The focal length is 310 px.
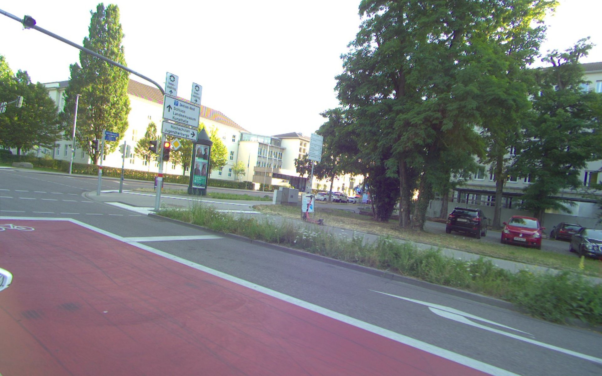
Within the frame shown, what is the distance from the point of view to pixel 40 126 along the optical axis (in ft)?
121

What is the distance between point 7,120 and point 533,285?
49.1 meters

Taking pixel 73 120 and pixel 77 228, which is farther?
pixel 73 120

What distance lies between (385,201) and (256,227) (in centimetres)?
1352

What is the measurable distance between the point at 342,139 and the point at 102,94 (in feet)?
112

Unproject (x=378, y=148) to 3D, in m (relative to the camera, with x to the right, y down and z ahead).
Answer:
(4.31, -2.59, 17.51)

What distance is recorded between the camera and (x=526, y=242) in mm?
15920

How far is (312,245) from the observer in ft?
28.3

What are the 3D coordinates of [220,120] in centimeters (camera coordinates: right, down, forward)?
(-1950, -1762, 7418)

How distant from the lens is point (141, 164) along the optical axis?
5672 cm

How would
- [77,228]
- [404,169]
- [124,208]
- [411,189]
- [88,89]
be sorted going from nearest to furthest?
[77,228]
[124,208]
[404,169]
[411,189]
[88,89]

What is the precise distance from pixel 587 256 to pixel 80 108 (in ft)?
158

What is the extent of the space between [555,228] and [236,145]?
212 feet

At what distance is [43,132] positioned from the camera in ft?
122

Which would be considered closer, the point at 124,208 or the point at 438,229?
the point at 124,208

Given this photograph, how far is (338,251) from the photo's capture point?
8.24 metres

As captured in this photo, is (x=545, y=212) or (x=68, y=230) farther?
(x=545, y=212)

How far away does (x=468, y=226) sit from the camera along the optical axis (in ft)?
56.8

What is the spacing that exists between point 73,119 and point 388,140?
41.2 meters

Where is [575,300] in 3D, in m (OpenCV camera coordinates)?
(4.77, 1.76, 5.41)

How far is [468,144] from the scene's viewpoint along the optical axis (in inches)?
642

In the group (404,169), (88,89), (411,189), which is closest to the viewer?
(404,169)

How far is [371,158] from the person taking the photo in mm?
16647
